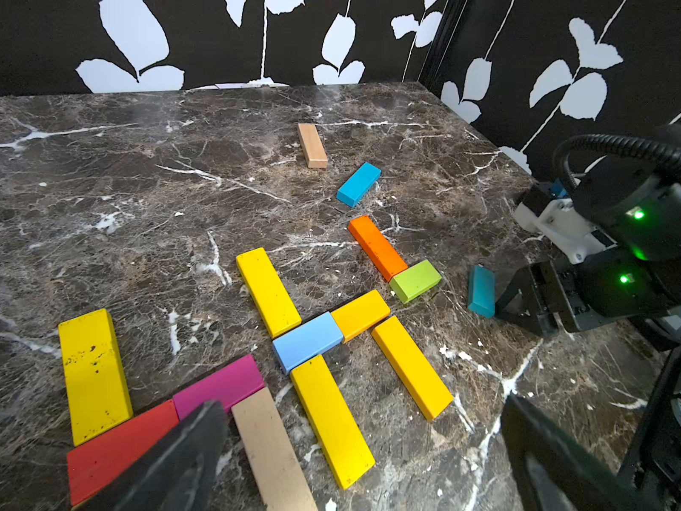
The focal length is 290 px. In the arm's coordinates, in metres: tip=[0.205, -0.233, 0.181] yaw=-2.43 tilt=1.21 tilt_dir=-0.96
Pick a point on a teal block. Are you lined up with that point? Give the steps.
Teal block: at (481, 291)
Where the gripper would land if lowered straight down: (303, 470)
Error right in the image: about 0.198 m
Error up in the image: about 0.176 m
Image right, in the arm's axes = (cos(yaw), sin(yaw)) = (cos(-2.43), sin(-2.43)) = (-0.757, -0.653)
Image up, in the arm's axes = (-sin(yaw), cos(yaw)) = (0.653, -0.757)
Move = error right * image right + error up * image up = 0.198 * (-0.757, -0.653) + 0.176 * (0.653, -0.757) = (-0.035, -0.263) m
New position = tip + move = (0.205, -0.233) + (-0.035, -0.263) = (0.170, -0.496) m
Length of the move = sqrt((-0.035)^2 + (-0.263)^2) = 0.265 m
Lined up (within 0.02 m)? 0.265 >= 0.02, so no
